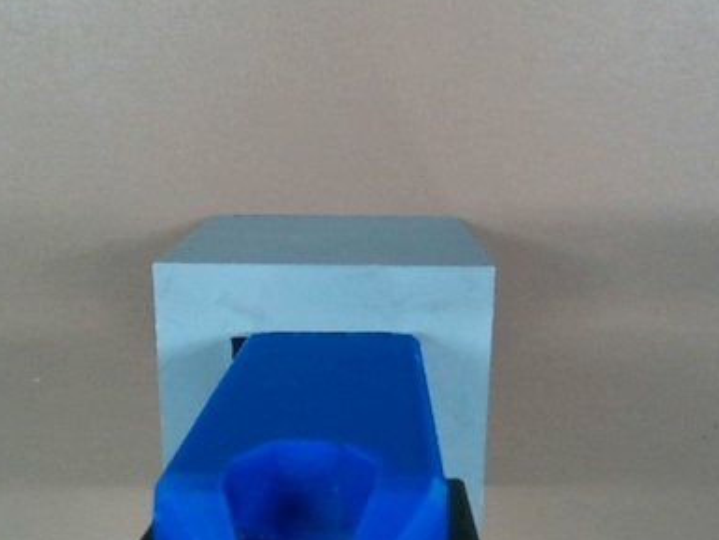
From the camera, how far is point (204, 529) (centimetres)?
11.0 centimeters
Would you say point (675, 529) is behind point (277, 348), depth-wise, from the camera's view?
yes
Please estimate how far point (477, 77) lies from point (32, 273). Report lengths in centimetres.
17.9 centimeters
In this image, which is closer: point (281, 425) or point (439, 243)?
point (281, 425)
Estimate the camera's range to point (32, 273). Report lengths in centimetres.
27.0 centimeters
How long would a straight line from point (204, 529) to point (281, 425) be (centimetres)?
2.7 centimeters
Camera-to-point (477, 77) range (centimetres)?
25.3 centimeters
